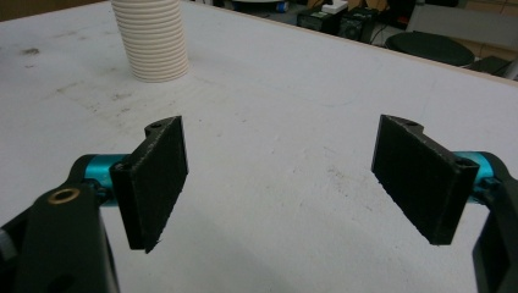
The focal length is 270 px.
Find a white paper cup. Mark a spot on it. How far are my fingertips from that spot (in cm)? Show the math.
Where the fingertips would meet: at (279, 161), depth: about 11.2 cm
White paper cup: at (148, 17), depth: about 28.1 cm
Ahead = object depth - fingertip depth = 28.1 - 11.2 = 16.9 cm
Right of the fingertips: about -12.6 cm
Down from the fingertips: about -14.4 cm
Total distance = sqrt(ahead^2 + right^2 + down^2) = sqrt(16.9^2 + (-12.6)^2 + (-14.4)^2) = 25.5 cm
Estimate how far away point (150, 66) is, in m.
0.311
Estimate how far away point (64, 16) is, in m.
0.508
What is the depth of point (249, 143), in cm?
24.4
